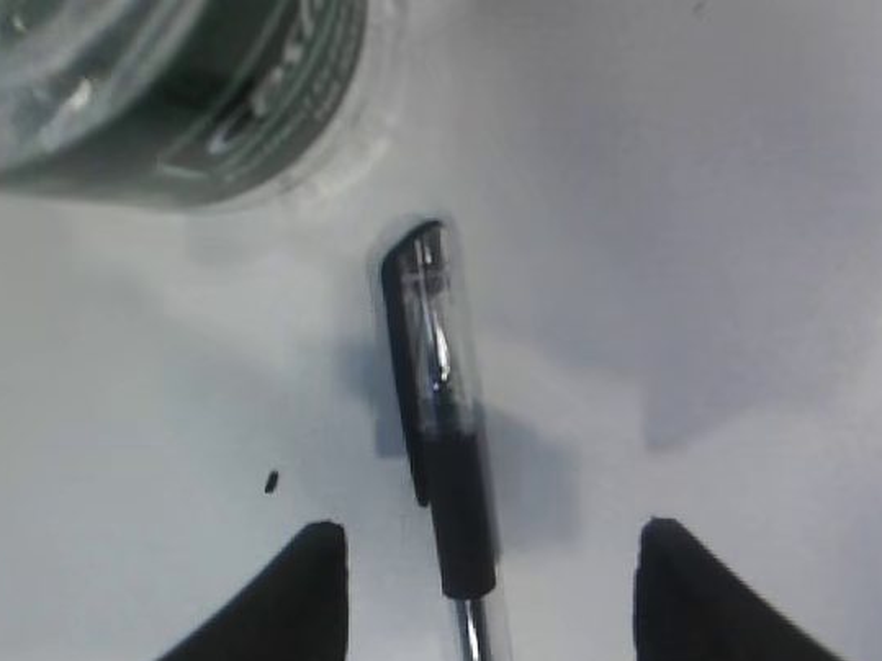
The left-right offset of the pen with respect to the end effector is 0.4 inches to the left.
The pen appears at a camera distance of 5.5 inches.
For the jaws to point directly at the pen, the camera frame direction is up.
